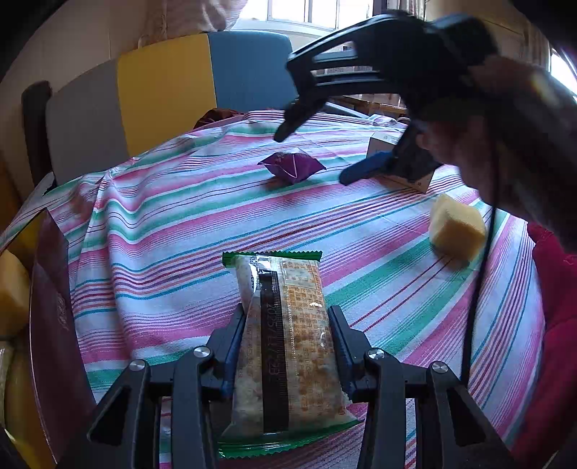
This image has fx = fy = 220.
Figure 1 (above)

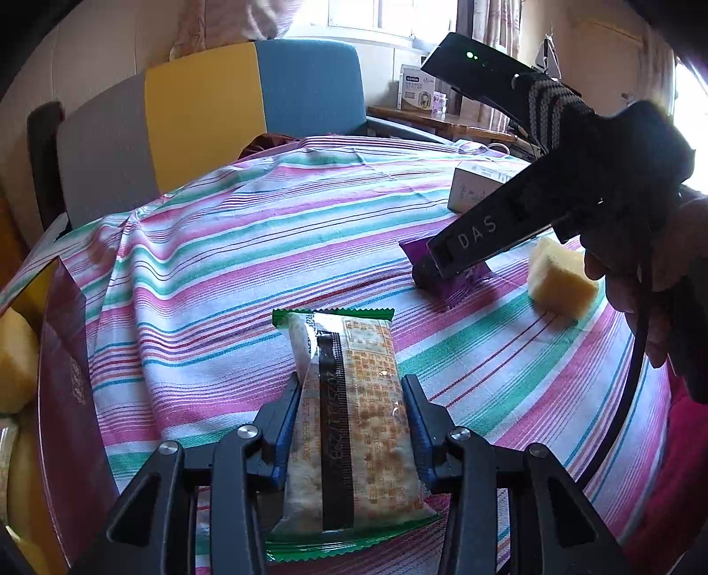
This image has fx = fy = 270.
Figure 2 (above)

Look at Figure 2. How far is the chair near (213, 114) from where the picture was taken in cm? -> 58.1 cm
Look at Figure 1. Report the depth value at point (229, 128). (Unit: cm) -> 31.6 cm
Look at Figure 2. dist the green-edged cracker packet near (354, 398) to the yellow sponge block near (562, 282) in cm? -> 16.9 cm
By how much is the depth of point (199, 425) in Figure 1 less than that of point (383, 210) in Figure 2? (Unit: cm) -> 21.8 cm
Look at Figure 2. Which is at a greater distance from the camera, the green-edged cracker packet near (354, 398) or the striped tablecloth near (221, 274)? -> the striped tablecloth
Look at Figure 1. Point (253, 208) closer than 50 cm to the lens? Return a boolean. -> true
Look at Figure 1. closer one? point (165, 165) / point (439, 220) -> point (439, 220)
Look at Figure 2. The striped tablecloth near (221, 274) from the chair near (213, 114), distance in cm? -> 76.0 cm
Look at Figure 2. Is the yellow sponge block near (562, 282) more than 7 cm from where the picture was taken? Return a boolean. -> true
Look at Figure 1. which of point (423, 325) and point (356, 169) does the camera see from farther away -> point (356, 169)
